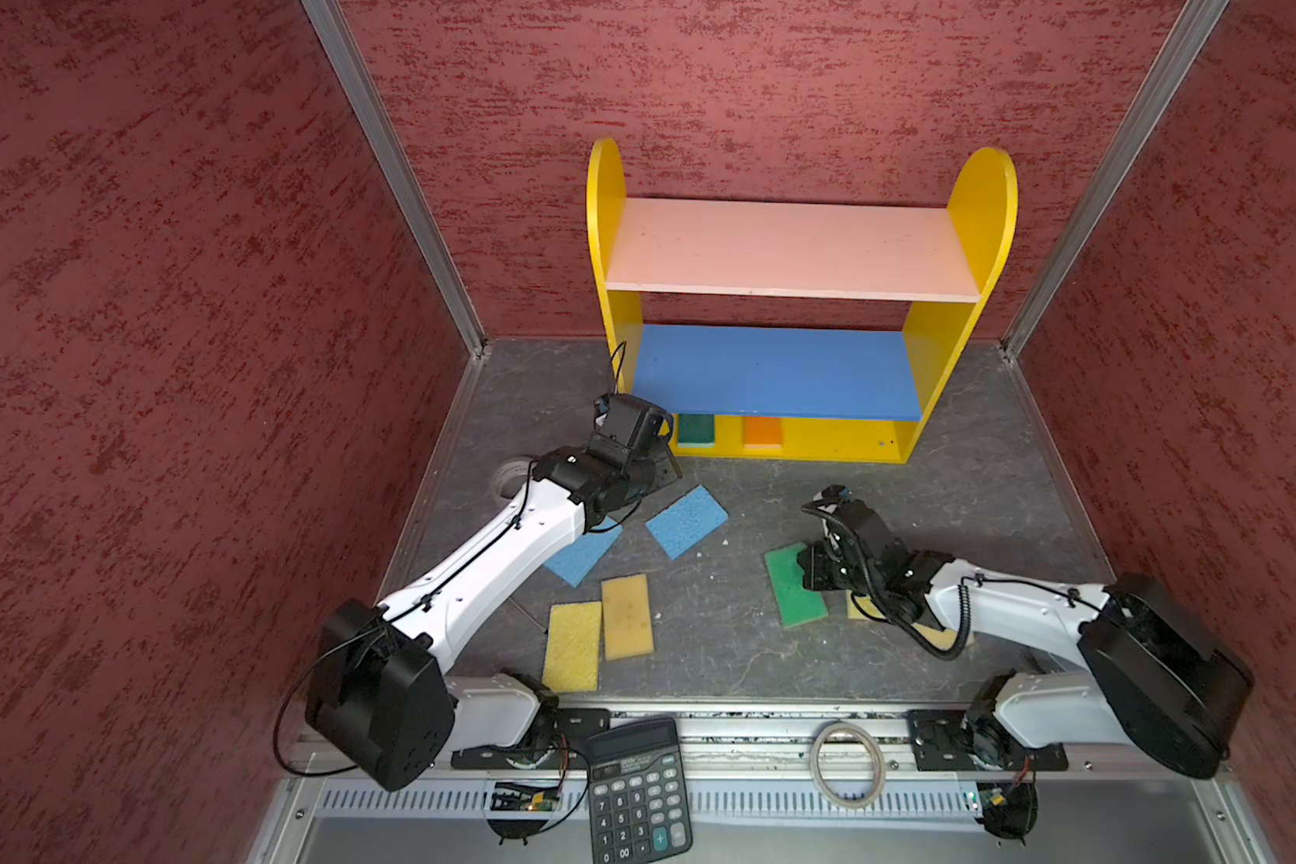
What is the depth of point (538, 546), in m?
0.514
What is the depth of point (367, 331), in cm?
89.1
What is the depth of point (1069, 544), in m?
0.950
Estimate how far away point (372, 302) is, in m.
0.910
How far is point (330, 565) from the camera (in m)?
0.809
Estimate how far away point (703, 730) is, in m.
0.778
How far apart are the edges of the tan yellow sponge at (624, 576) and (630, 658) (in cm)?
11.6
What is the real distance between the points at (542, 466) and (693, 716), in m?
0.455
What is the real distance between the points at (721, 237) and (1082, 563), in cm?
79.8
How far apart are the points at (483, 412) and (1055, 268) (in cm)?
116.7
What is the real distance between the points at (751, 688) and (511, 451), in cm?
59.4
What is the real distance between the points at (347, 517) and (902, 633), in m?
0.856
